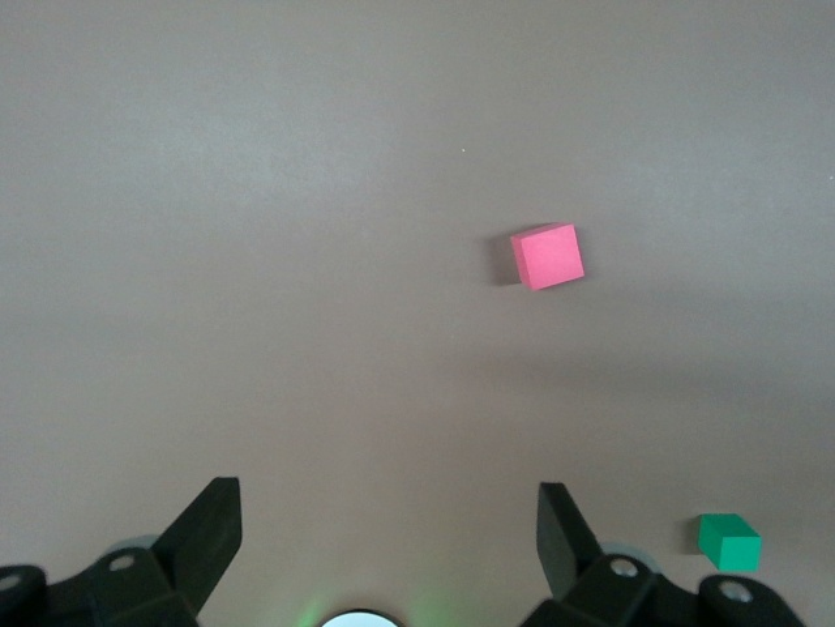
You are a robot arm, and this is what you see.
<question>Looking at this photo, what's the depth of the green cube @ <732, 545>? Round it. Use a full sentence.</question>
<answer>The green cube @ <732, 545> is at a depth of 0.63 meters.</answer>
<question>Looking at this photo, what's the depth of the pink cube @ <546, 251>? Round it. Use a full sentence.</question>
<answer>The pink cube @ <546, 251> is at a depth of 0.55 meters.</answer>
<question>Can you estimate how wide the pink cube @ <546, 251> actually is? Round it. Use a full sentence.</question>
<answer>The pink cube @ <546, 251> is approximately 0.07 meters in width.</answer>
<question>Based on this photo, what's the distance between the pink cube @ <546, 251> and the green cube @ <732, 545>? Round it. Use a full sentence.</question>
<answer>Measured point to point, the pink cube @ <546, 251> and the green cube @ <732, 545> are 0.45 meters apart.</answer>
